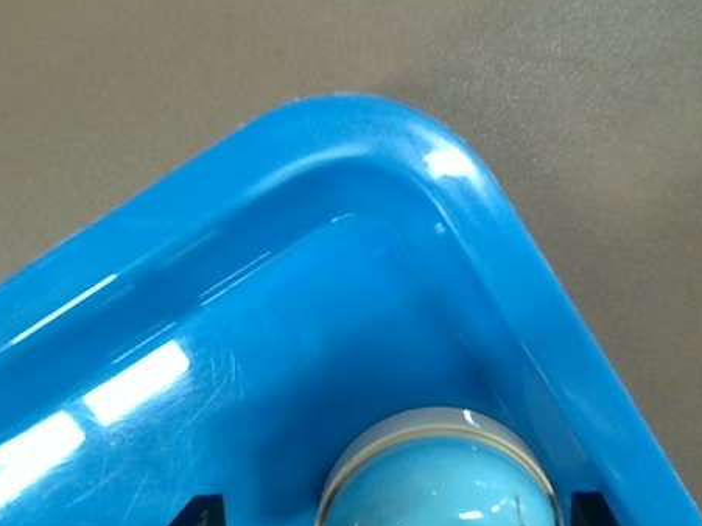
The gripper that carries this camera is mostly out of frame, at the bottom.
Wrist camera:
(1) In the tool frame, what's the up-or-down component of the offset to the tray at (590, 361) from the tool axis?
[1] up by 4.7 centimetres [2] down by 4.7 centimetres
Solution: 1
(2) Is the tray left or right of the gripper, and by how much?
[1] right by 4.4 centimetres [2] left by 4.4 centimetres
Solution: 1
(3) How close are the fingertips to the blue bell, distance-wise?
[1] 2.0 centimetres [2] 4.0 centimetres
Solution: 2
